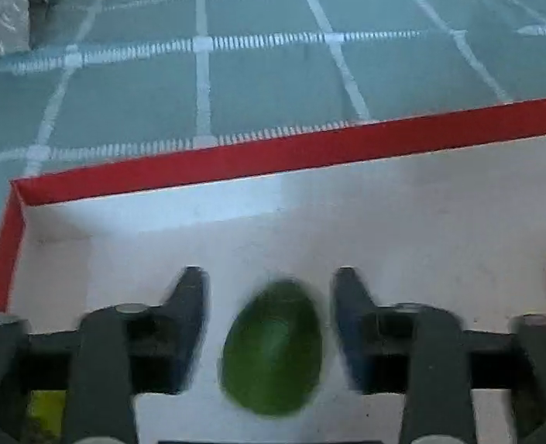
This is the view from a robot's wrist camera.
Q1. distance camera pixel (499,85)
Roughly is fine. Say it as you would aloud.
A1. Thirteen inches.

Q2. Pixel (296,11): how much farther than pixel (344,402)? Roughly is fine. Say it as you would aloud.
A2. Nine inches.

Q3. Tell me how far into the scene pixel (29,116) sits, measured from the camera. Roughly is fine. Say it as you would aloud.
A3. Thirteen inches.

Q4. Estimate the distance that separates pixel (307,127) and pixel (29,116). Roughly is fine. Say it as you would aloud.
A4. Seven inches.

